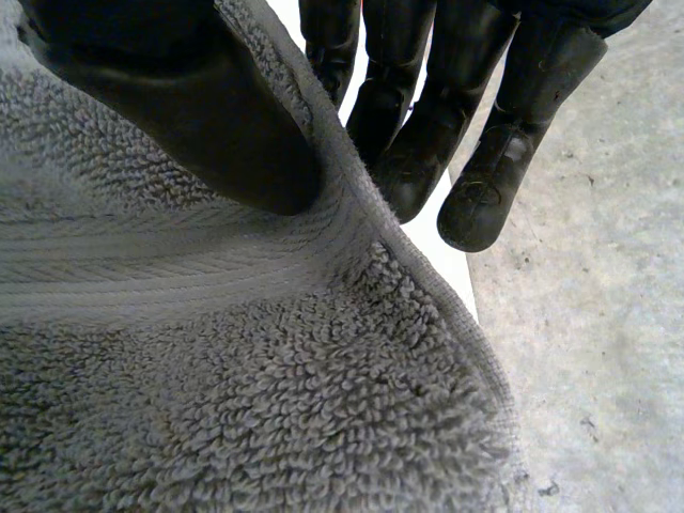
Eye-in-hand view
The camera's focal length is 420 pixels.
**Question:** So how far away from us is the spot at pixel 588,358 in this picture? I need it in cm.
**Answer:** Approx. 48.7 cm.

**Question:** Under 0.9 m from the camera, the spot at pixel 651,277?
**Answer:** Yes.

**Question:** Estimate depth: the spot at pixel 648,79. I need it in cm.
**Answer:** Approx. 45.6 cm.

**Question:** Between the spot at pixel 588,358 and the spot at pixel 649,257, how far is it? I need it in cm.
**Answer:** Approx. 13.2 cm.

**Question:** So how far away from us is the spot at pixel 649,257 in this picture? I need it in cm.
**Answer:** Approx. 45.2 cm.

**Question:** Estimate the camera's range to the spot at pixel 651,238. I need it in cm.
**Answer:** Approx. 45.2 cm.

